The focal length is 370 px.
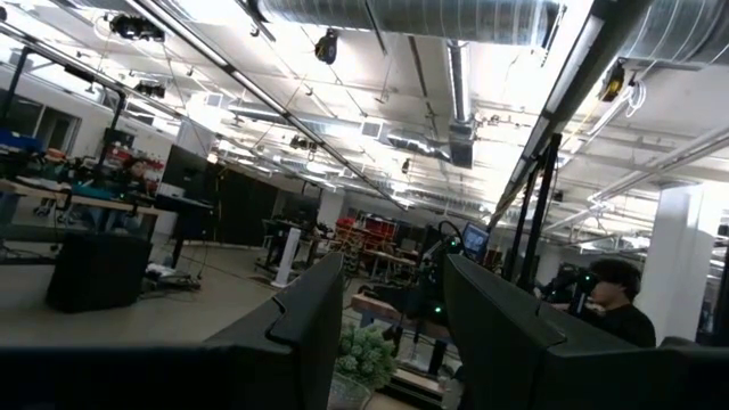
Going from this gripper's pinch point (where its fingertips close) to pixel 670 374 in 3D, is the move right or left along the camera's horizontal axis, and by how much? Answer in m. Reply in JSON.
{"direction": "right", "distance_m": 0.021}

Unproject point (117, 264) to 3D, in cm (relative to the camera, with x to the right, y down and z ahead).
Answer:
(-184.7, 41.8, 270.3)

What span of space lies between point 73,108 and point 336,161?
3.021 m

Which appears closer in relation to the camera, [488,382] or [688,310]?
[488,382]

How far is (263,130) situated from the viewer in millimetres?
4869

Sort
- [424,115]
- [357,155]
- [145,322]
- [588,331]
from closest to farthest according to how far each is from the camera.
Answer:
[588,331], [145,322], [424,115], [357,155]

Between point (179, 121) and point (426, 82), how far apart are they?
313.6cm

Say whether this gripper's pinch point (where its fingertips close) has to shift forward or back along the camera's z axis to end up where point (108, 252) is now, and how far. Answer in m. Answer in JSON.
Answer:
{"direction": "forward", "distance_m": 2.537}

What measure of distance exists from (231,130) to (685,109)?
466.4 cm

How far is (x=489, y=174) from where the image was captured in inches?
187.14

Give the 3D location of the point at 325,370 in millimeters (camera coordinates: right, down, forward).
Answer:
(-9, 35, 80)

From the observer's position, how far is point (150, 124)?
4.442 m

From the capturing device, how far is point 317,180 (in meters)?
5.092

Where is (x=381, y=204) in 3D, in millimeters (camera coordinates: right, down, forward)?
(183, -53, 5018)

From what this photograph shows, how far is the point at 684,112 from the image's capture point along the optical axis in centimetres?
273.2

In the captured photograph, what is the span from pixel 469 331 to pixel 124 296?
3.300m

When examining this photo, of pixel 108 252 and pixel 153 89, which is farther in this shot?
pixel 153 89

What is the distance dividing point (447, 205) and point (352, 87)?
218.8 centimetres

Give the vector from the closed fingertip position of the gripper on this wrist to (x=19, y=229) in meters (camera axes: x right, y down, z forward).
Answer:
(-2.703, 0.145, 2.718)

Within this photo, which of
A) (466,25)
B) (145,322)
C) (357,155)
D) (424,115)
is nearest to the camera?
(466,25)

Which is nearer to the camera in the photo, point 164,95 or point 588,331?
point 588,331

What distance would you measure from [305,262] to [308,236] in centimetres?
34.1

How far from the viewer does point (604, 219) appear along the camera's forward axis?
4566mm

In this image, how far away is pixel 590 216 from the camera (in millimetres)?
4572

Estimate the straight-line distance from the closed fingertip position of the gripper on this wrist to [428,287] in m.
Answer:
0.853

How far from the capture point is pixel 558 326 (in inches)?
2.56

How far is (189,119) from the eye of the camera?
456.1 cm
